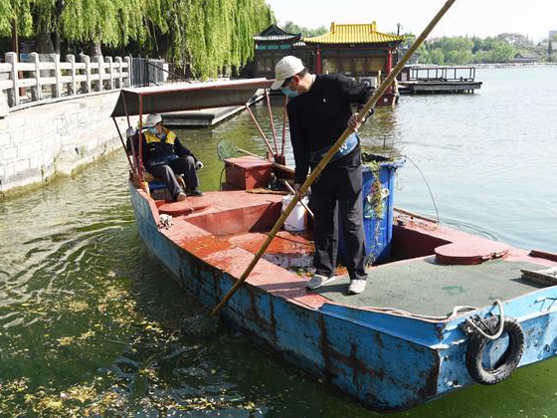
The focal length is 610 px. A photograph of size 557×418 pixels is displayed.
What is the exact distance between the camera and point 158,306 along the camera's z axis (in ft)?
20.6

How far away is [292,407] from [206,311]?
1.62 metres

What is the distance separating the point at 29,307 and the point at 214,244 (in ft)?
6.85

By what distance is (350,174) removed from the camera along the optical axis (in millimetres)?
4582

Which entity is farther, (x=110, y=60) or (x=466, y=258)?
(x=110, y=60)

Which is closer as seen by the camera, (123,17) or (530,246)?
(530,246)

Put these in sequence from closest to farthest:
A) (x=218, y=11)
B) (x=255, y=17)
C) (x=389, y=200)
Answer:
1. (x=389, y=200)
2. (x=218, y=11)
3. (x=255, y=17)

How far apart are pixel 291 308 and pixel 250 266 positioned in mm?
551

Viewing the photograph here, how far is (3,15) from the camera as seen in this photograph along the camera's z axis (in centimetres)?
1182

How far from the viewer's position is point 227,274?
530cm

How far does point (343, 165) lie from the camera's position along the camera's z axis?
457 cm

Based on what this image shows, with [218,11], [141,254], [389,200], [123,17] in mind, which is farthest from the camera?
[218,11]

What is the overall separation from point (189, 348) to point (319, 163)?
212 centimetres

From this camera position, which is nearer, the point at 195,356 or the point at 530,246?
the point at 195,356

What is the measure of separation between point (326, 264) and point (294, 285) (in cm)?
30

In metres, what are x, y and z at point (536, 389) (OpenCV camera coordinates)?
(1.94, 1.36, 4.87)

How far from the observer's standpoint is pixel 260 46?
40.4 m

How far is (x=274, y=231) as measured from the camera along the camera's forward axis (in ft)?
15.0

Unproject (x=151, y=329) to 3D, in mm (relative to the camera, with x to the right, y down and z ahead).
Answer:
(-1196, 1133, 5763)

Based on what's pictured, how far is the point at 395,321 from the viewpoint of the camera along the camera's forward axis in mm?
3912

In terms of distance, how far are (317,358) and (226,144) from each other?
4.95 metres

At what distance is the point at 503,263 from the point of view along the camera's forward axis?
195 inches

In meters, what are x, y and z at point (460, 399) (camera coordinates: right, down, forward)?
(1.31, 1.37, 4.63)
